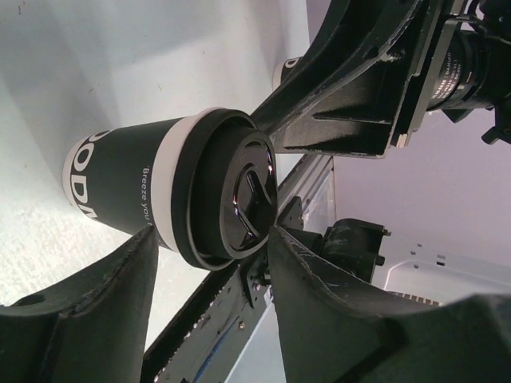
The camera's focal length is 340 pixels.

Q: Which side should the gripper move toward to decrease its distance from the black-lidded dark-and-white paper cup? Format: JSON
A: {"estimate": "left"}
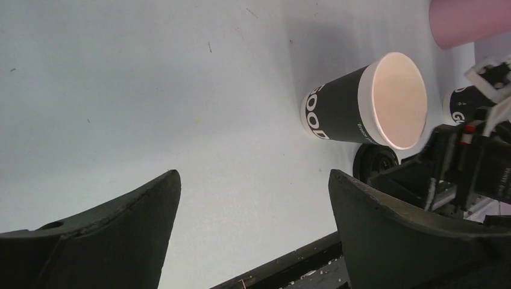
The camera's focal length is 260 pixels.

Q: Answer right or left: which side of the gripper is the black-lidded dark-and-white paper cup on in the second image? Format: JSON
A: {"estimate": "right"}
